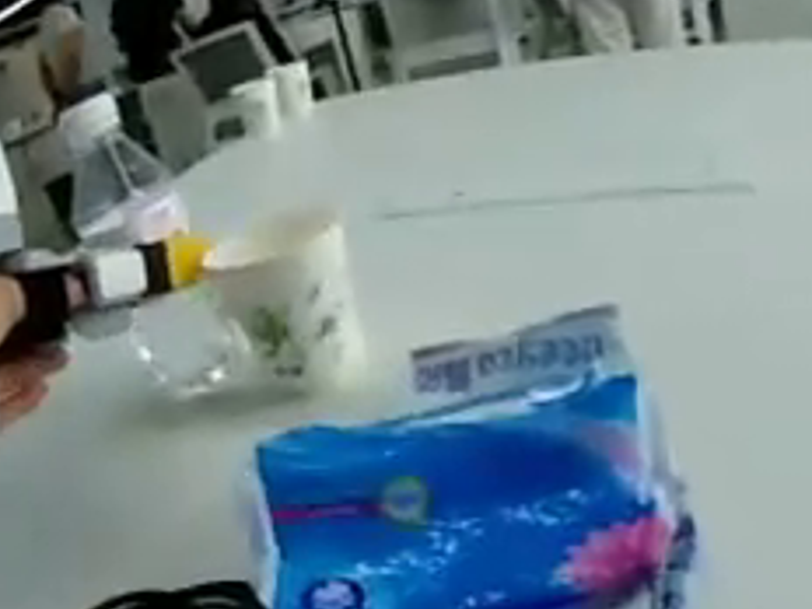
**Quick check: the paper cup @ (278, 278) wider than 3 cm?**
yes

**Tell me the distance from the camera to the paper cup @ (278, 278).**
The depth at the paper cup @ (278, 278) is 33.1 cm.

